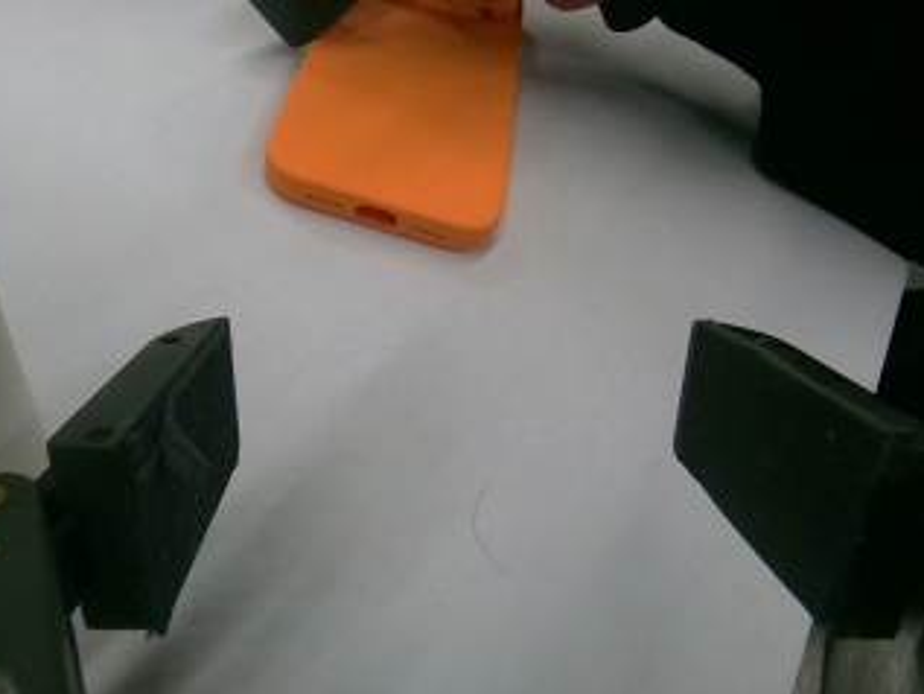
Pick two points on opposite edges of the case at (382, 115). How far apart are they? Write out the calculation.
True span ≈ 7.7 cm
Opposite edges: (282, 105), (511, 128)
Span in the image = √((511 - 282)² + (128 - 105)²) = 230 px
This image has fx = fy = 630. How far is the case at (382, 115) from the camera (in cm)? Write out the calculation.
Depth = focal length × true span / span in the image = 630 × 7.7 / 230 = 21.1 cm
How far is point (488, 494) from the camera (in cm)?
15.4
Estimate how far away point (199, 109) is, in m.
0.202
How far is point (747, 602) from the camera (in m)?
0.155
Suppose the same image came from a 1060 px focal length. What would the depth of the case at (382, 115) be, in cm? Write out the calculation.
Depth = focal length × true span / span in the image = 1060 × 7.7 / 230 = 35.5 cm
